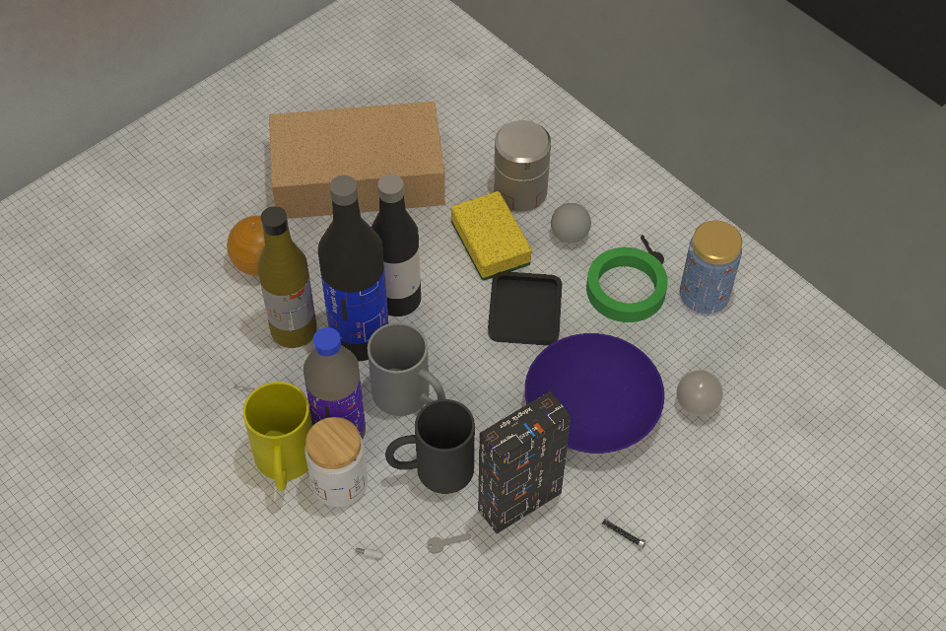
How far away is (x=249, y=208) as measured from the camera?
1922mm

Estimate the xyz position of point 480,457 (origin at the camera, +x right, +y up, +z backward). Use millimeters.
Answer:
(8, -157, -1556)

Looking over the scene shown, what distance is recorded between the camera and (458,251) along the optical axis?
6.175 ft

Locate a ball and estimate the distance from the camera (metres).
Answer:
(571, 223), 1.850 metres

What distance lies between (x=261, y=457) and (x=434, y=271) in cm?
36.5

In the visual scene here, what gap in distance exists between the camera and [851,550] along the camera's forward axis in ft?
5.38

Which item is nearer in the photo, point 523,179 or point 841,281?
point 523,179

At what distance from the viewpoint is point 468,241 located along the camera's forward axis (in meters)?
1.85

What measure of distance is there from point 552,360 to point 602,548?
0.25 metres

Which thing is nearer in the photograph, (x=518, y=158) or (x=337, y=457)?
(x=337, y=457)

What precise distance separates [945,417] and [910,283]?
3.310 ft

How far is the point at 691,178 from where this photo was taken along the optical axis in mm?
2844

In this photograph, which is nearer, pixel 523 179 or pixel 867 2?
pixel 523 179

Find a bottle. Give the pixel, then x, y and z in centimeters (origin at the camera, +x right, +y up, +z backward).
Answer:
[333, 381], at (-15.7, -7.4, -158.7)

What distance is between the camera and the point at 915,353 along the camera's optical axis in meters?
2.61

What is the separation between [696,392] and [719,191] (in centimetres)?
119.8

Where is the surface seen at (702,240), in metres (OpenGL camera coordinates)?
(0.283, 0.093, -1.742)

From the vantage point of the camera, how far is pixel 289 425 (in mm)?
1724

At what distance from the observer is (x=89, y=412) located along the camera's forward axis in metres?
1.74
